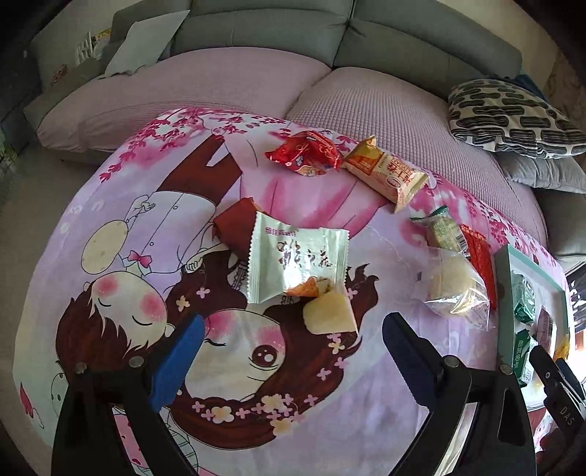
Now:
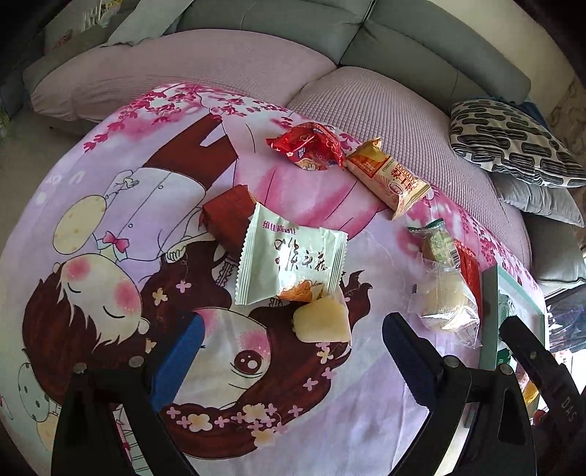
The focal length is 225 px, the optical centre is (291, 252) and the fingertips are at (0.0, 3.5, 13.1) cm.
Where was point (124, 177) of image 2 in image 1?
[141, 201]
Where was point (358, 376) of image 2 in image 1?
[370, 365]
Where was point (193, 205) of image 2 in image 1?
[206, 220]
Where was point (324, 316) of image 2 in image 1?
[329, 309]
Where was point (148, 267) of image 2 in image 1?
[170, 278]
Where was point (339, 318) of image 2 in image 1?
[342, 310]
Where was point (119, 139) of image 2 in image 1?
[131, 168]
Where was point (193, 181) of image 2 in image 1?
[203, 198]
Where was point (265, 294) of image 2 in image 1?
[273, 292]
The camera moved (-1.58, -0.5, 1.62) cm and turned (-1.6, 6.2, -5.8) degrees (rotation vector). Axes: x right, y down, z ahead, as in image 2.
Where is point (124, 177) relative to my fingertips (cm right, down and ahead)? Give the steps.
In image 1: (141, 201)
Lens distortion: too large to triangulate
Depth by eye ≈ 16.4 cm
Right of the camera ≈ -16.2 cm
Down from the camera ≈ -7.3 cm
From the fingertips = (right, down, depth) - fingertips = (-16.2, -7.3, 16.4) - (0.0, 3.5, 13.1) = (-16.2, -10.8, 3.3) cm
If I closed now, would that point be between the fingertips? no
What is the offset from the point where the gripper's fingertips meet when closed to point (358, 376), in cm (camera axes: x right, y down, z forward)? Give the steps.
In image 1: (370, 365)
Lens distortion: significant, but it mostly cancels in the depth
With the camera's turn undone = (370, 365) rotated by (1.6, -6.2, 5.8) degrees = (332, 360)
Disparity in x = 332 - 358 = -26 px
Pixels from centre = 332 - 291 = 41 px
Depth = (focal length × move right - pixels from centre × move ahead) / disparity = (225 × (-1.58) - 41 × 1.62) / (-26) = (-355.5 - 66.42) / (-26) = -421.92 / (-26) = 16.2 cm
Right of the camera ≈ 5.5 cm
Down from the camera ≈ 10.5 cm
From the fingertips = (right, down, depth) - fingertips = (5.5, 10.5, 16.2) - (0.0, 3.5, 13.1) = (5.5, 7.0, 3.1) cm
If I closed now, would that point be between the fingertips? no
